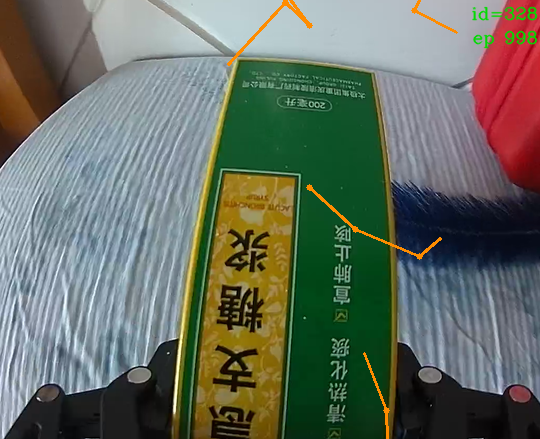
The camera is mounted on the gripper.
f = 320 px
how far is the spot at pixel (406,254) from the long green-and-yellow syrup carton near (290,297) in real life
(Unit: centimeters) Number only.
15.1
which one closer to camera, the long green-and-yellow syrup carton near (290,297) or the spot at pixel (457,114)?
long green-and-yellow syrup carton near (290,297)
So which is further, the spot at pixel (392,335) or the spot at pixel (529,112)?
spot at pixel (529,112)
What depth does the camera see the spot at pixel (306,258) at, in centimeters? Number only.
8.3
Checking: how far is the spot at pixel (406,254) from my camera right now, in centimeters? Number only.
20.2
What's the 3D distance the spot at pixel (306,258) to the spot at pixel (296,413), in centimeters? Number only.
4.0
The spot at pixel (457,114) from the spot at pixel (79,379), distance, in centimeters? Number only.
40.2
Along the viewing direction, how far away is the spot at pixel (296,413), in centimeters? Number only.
6.6
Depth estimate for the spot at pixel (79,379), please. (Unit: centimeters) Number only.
15.9
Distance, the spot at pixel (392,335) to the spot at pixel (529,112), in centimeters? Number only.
21.8
